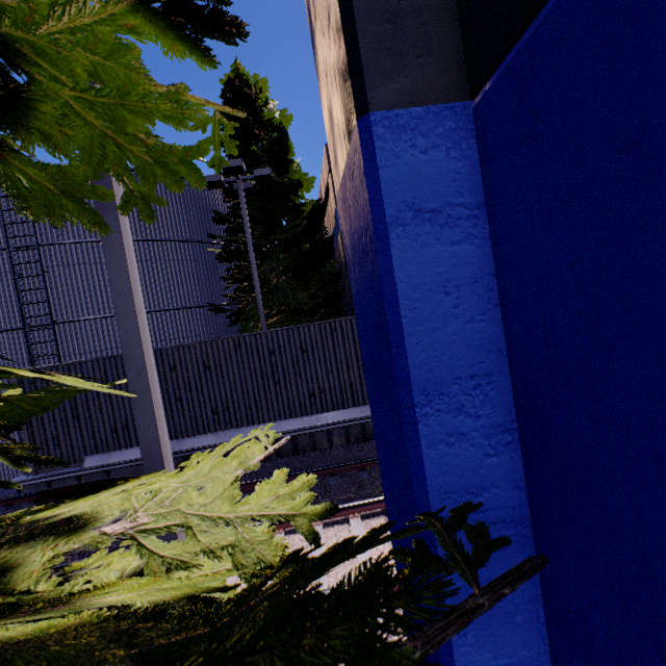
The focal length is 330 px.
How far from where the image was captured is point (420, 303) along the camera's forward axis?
4.76 feet

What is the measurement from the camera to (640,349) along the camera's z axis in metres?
0.89

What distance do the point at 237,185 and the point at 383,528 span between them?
1307cm

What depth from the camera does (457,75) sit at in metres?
1.44

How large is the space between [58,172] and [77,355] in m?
14.5

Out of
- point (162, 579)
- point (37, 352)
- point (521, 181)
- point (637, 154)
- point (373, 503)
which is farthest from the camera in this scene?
point (37, 352)

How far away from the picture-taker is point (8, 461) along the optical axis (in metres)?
2.69

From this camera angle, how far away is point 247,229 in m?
12.2

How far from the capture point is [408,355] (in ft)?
4.77

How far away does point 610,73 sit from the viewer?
2.78ft

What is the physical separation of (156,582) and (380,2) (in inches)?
100

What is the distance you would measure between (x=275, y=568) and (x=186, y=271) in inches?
636

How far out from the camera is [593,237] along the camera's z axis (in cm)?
97

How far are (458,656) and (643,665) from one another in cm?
75

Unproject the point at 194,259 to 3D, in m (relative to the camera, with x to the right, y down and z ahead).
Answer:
(-6.58, -3.47, 15.77)

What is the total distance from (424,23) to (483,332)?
4.44 ft

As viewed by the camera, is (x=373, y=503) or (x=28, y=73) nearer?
(x=28, y=73)

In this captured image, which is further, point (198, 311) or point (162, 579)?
point (198, 311)

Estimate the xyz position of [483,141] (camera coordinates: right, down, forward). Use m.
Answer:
(0.64, -0.81, 1.41)

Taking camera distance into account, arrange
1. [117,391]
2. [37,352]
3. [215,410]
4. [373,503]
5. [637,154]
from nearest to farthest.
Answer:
[637,154] → [117,391] → [373,503] → [215,410] → [37,352]

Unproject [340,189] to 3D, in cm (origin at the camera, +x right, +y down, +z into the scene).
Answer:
(5, -91, 212)

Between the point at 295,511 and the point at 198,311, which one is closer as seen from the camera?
the point at 295,511

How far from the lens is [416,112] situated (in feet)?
4.69
